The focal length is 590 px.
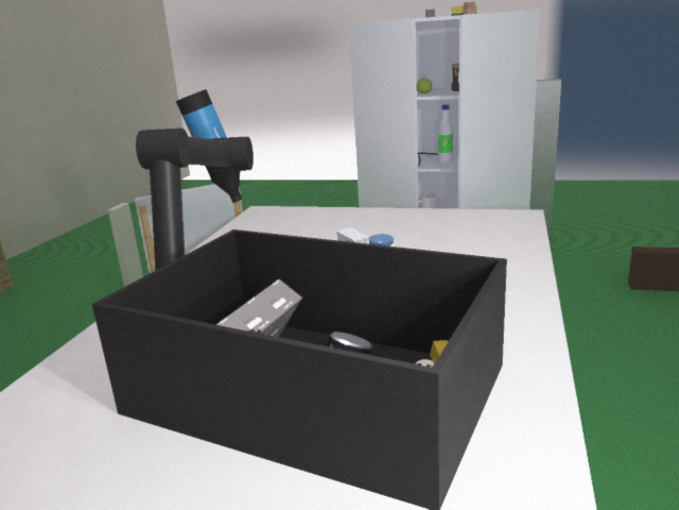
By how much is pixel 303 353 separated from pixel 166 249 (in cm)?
52.9

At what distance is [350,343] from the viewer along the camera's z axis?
1.118m

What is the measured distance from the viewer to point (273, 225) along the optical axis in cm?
204.3

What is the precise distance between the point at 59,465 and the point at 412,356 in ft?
2.138

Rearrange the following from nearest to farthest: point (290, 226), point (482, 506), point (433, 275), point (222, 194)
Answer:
point (482, 506), point (433, 275), point (290, 226), point (222, 194)

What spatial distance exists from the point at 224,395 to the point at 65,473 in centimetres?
28.1

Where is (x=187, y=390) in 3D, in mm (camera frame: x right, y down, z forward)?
(-246, 219, 957)

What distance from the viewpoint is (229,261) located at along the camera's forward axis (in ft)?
4.266

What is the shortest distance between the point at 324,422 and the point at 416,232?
3.673 ft

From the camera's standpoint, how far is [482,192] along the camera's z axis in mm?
2177

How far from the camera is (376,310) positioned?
47.63 inches

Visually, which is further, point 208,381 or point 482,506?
point 208,381

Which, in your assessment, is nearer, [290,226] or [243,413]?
[243,413]

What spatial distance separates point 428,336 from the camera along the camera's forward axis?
1.175 metres

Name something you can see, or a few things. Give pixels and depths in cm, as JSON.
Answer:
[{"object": "bottle", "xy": [209, 128], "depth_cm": 157.7}]

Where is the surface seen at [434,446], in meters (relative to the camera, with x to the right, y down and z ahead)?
(0.124, 0.249, 0.770)

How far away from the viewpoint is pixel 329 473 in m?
0.876

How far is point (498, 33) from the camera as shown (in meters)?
2.002
